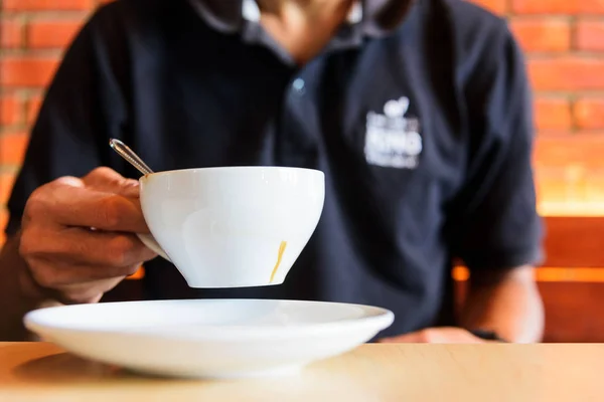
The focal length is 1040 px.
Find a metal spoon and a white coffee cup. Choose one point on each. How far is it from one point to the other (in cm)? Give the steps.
Metal spoon: pixel (130, 156), depth ≈ 57.5 cm
White coffee cup: pixel (232, 221), depth ≈ 48.8 cm
Difference in the image plane ≈ 7.1 cm
Depth difference = 57.5 - 48.8 = 8.7 cm
Distance = √(difference in the image plane² + depth difference²) = √(7.1² + 8.7²) = 11.2 cm
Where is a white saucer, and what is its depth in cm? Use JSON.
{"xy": [208, 333], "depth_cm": 42.8}
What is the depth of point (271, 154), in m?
0.80
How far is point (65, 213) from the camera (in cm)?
57.9
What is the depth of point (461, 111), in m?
0.84
